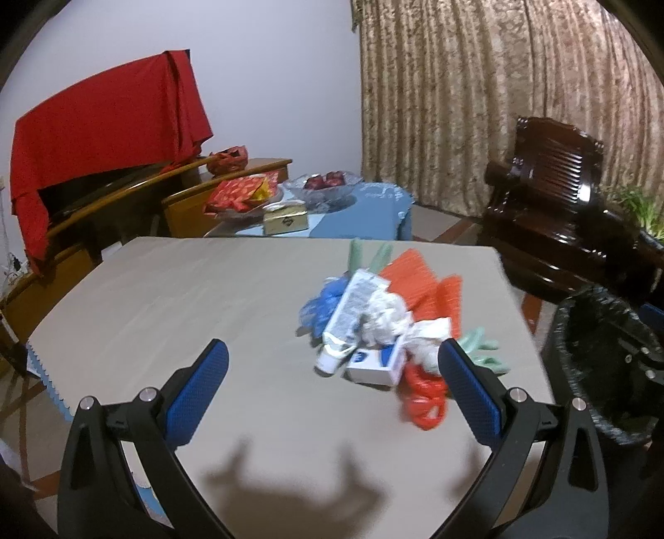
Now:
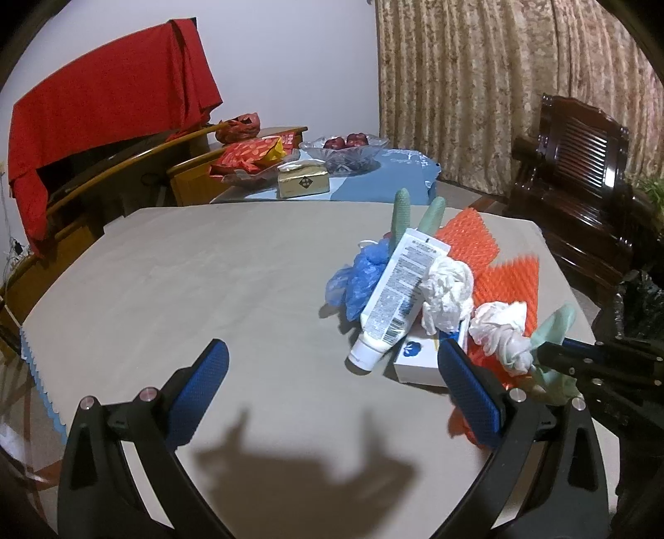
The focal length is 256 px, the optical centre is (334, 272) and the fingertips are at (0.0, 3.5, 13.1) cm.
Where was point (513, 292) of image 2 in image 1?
[442, 313]
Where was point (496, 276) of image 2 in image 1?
[430, 301]
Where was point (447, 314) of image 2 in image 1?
[382, 331]
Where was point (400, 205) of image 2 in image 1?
[354, 251]
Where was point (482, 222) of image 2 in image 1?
[422, 260]
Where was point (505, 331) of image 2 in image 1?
[430, 344]
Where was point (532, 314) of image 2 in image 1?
[456, 329]
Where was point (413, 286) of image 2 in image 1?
[361, 312]
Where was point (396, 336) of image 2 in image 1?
[350, 348]
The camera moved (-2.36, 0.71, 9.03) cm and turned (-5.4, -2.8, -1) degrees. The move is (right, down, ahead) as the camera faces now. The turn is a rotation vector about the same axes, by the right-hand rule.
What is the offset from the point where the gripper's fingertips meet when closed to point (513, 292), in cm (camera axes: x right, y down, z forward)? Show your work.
Same point in image 1: (442, 313)
Lens distortion: too large to triangulate
Depth ≈ 22.4 cm
Right of the camera ≈ 19.0 cm
Down from the camera ≈ 2.2 cm
From the fingertips = (right, down, depth) - fingertips = (19.0, 2.2, 22.4) - (0.0, 3.5, 13.1) = (19.0, -1.3, 9.3) cm
Would closing now pinch that exact spot? no
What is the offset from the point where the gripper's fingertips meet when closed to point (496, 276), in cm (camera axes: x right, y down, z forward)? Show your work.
Same point in image 1: (430, 301)
Lens distortion: too large to triangulate
Depth ≈ 25.2 cm
Right of the camera ≈ 18.6 cm
Down from the camera ≈ 0.5 cm
From the fingertips = (right, down, depth) - fingertips = (18.6, 0.5, 25.2) - (0.0, 3.5, 13.1) = (18.6, -3.0, 12.1) cm
Would closing now pinch that exact spot? no
